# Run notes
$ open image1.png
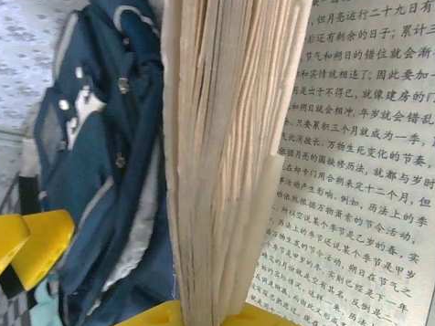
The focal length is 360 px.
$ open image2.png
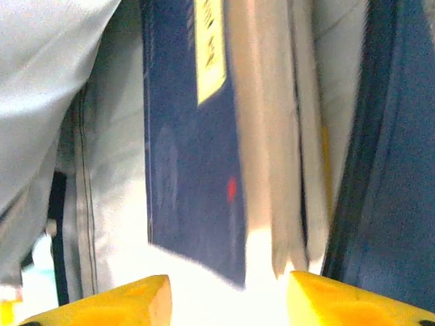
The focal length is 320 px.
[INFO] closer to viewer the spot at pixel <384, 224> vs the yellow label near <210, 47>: The spot at pixel <384, 224>
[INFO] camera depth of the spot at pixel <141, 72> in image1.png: 377 mm
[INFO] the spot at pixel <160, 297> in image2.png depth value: 81 mm
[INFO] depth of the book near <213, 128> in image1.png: 67 mm
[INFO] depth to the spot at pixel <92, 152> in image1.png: 395 mm
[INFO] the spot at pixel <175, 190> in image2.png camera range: 180 mm
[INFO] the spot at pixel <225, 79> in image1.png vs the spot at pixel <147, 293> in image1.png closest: The spot at pixel <225, 79> in image1.png
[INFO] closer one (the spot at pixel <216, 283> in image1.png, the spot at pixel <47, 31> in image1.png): The spot at pixel <216, 283> in image1.png
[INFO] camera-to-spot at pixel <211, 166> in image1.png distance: 68 mm
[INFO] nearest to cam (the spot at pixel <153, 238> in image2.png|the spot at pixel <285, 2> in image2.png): The spot at pixel <285, 2> in image2.png
